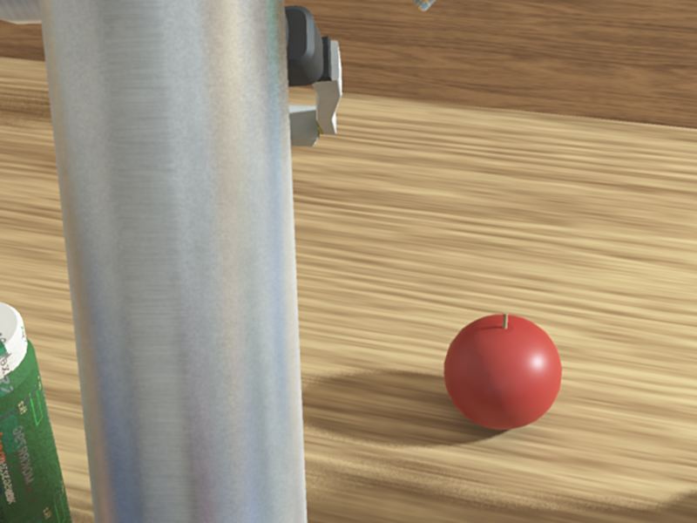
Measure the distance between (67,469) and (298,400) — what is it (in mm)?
367

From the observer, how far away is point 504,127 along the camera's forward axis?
1.020m

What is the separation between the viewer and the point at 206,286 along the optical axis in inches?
11.78

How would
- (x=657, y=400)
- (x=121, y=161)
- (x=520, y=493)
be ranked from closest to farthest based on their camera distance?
(x=121, y=161)
(x=520, y=493)
(x=657, y=400)

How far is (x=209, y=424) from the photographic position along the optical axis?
0.310 meters

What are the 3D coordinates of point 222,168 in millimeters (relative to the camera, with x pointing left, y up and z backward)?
(32, 24, -292)

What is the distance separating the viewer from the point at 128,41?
27.9 cm

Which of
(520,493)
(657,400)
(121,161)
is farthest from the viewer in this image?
(657,400)

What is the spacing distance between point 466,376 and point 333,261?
0.216 m

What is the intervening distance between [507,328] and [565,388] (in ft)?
0.260

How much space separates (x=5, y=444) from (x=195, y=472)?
0.246 metres

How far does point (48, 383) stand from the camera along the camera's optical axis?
0.729 m

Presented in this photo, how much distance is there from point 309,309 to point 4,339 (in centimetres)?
30.0

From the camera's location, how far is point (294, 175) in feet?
3.137

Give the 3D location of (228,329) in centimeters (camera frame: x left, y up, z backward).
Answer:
(3.2, -1.8, -30.5)

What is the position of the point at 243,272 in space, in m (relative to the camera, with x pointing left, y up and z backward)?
(0.028, -0.003, -0.303)

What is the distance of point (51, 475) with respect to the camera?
563 mm

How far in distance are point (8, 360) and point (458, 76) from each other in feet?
2.061

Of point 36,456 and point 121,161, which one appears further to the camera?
point 36,456

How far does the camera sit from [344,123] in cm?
103.8

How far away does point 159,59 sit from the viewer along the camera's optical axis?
0.280m

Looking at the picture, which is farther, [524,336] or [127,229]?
[524,336]

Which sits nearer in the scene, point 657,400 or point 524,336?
point 524,336
